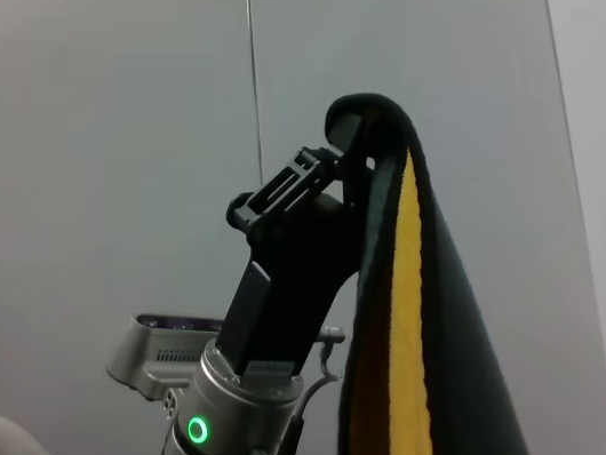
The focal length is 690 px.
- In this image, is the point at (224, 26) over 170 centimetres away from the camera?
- no
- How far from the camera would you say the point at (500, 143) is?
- 81.8 centimetres
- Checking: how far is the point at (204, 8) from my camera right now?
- 78.0 centimetres
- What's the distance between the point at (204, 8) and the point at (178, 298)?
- 33.0 centimetres
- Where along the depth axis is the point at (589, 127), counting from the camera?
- 80.5 centimetres
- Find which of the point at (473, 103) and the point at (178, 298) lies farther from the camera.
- the point at (473, 103)
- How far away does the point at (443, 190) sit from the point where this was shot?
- 78.9 centimetres
